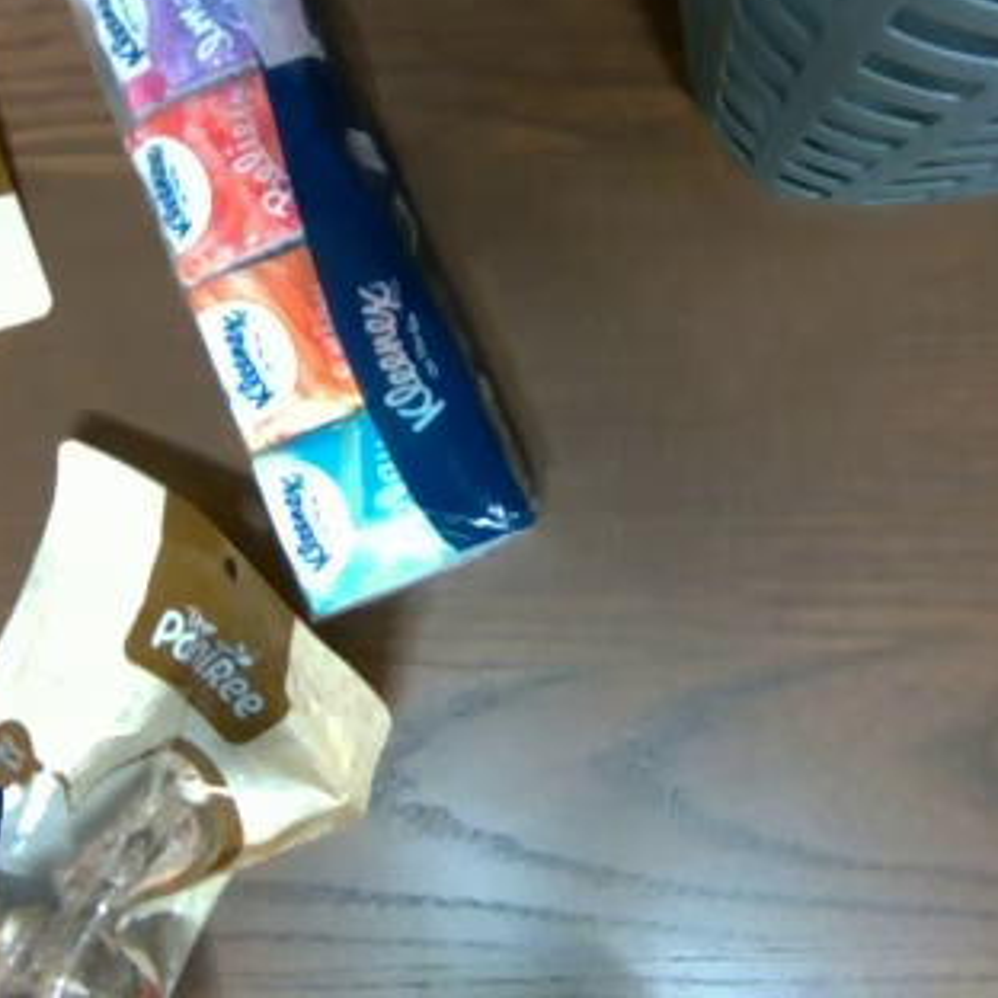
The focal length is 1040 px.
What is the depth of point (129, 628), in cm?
35.9
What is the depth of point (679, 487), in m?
0.358
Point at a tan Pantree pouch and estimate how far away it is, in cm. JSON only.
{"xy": [177, 727], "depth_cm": 33.0}
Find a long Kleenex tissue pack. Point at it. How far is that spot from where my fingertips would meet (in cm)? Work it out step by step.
Where the fingertips would meet: at (470, 792), depth ~ 9.5 cm
Long Kleenex tissue pack: at (340, 356), depth ~ 30.5 cm
Forward = object depth - fingertip depth = 30.5 - 9.5 = 21.0 cm
Right of the fingertips ~ -4.0 cm
Down from the fingertips ~ -5.4 cm
Straight-line distance = sqrt(forward**2 + right**2 + down**2) = sqrt(21.0**2 + (-4.0)**2 + (-5.4)**2) = 22.0 cm
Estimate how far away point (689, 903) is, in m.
0.350
